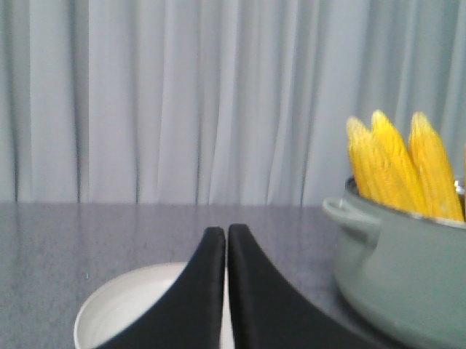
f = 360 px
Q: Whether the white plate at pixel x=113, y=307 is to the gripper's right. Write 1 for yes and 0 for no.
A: 0
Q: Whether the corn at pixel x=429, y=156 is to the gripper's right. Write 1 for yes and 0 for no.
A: 1
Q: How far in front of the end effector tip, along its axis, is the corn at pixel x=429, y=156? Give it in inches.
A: roughly 13.1 in
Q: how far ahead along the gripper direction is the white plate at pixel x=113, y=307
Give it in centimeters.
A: roughly 19.0 cm
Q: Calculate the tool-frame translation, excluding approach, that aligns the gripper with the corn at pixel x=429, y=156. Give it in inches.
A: right: 10.5 in; down: 3.9 in
